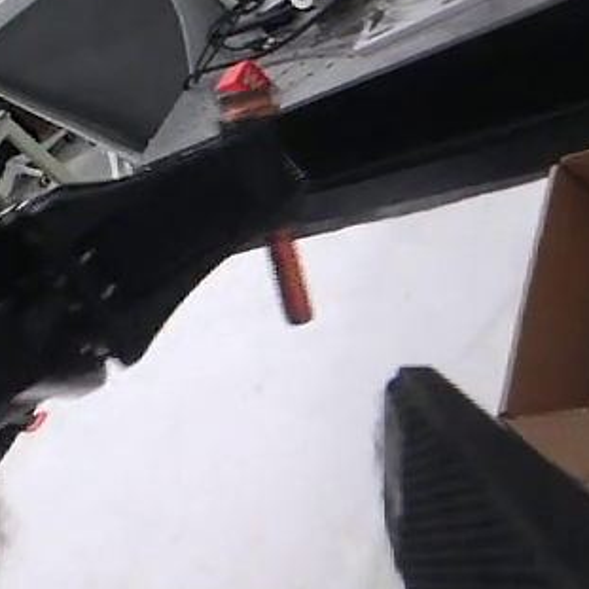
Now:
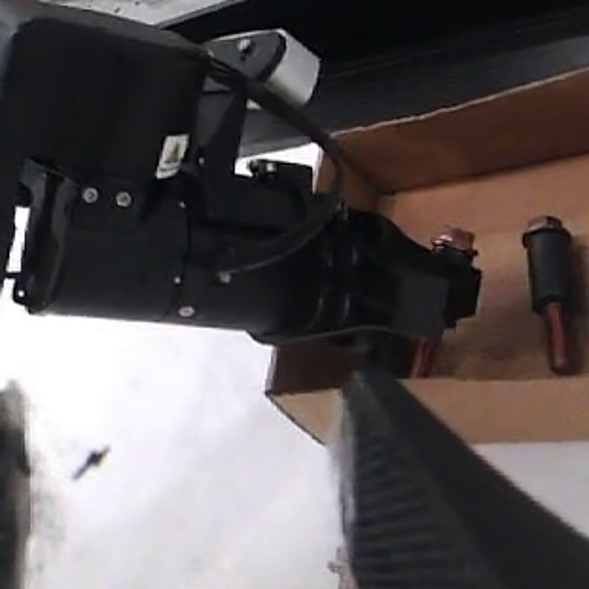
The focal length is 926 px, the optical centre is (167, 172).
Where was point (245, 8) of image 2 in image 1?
[464, 49]
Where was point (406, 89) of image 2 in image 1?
out of view
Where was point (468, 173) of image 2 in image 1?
out of view
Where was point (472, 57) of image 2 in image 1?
out of view
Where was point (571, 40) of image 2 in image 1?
out of view
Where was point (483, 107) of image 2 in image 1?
out of view
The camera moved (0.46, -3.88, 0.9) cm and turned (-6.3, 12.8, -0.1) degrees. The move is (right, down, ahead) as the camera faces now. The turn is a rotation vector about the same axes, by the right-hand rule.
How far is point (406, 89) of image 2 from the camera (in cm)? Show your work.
Match in image 1: out of view, so can't triangulate
Depth by eye ≈ 55.8 cm
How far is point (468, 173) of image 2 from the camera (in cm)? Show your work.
Match in image 1: out of view, so can't triangulate
Depth by eye ≈ 46.8 cm
